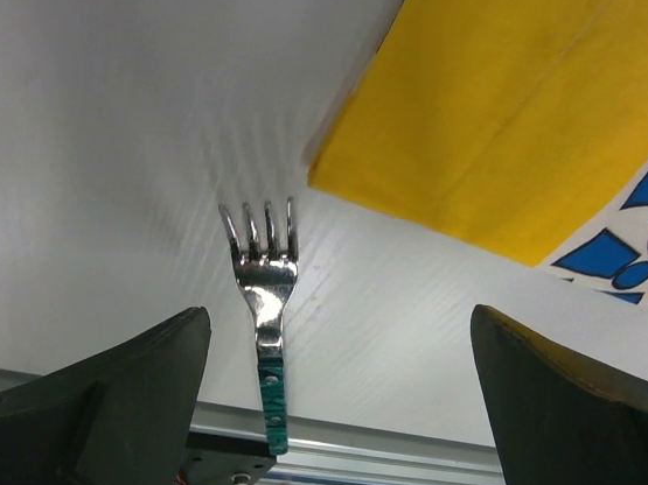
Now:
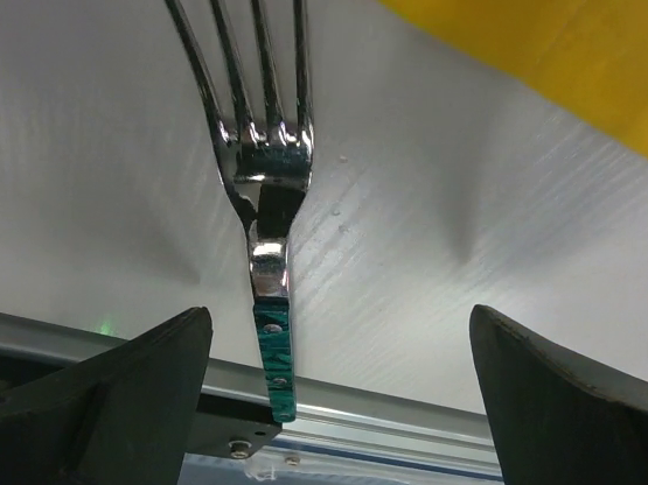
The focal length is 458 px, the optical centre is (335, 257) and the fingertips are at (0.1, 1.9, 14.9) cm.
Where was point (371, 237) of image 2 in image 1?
[339, 312]
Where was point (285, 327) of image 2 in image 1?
[280, 377]
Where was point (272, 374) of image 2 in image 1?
[270, 415]
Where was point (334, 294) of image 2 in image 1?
[316, 351]
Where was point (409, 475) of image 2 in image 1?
out of view
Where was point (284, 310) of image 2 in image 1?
[280, 366]
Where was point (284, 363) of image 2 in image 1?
[279, 405]
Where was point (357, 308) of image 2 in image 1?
[333, 360]
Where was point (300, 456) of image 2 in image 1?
out of view
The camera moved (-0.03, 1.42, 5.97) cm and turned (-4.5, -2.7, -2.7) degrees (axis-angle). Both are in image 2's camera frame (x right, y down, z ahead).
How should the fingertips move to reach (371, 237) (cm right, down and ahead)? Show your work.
Same point in image 1: (339, 312)
Lens distortion: small
Corrected for the turn = (339, 312) rotated by (4.5, 2.7, 2.7) degrees = (359, 276)
Shift in y = 276 − 237 = 39 px
Pixels from centre = 276 − 257 = 19 px
Depth = (focal length × move down − pixels from centre × move ahead) ÷ shift = (458 × 1.42 − 19 × 5.97) ÷ 39 = (650.36 − 113.43) ÷ 39 = 536.93 ÷ 39 = 13.8 cm
Right of the camera = (x − centre x) × depth ÷ focal length = (371 − 335) × 13.8 ÷ 458 = 1.1 cm
Down from the camera = (y − centre y) × depth ÷ focal length = (237 − 257) × 13.8 ÷ 458 = -0.6 cm
From the fingertips = (right, down, depth) − fingertips = (1.1, -0.6, 13.8) − (0.1, 1.9, 14.9) = (1.0, -2.5, -1.1) cm
Would the fingertips close on that exact spot? no
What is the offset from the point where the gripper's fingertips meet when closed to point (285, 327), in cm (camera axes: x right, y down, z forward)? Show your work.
Same point in image 1: (280, 377)
Lens distortion: small
Corrected for the turn = (280, 377) rotated by (4.5, 2.7, 2.7) degrees = (298, 337)
Shift in x = 298 − 285 = 13 px
Pixels from centre = 298 − 335 = -37 px
Depth = (focal length × move right − pixels from centre × move ahead) ÷ shift = (458 × (-0.03) − (-37) × 5.97) ÷ 13 = (-13.74 − (-220.89)) ÷ 13 = 207.15 ÷ 13 = 15.9 cm
Right of the camera = (x − centre x) × depth ÷ focal length = (285 − 335) × 15.9 ÷ 458 = -1.7 cm
Down from the camera = (y − centre y) × depth ÷ focal length = (327 − 257) × 15.9 ÷ 458 = 2.4 cm
From the fingertips = (right, down, depth) − fingertips = (-1.7, 2.4, 15.9) − (0.1, 1.9, 14.9) = (-1.8, 0.5, 1.0) cm
Would the fingertips close on that exact spot? maybe
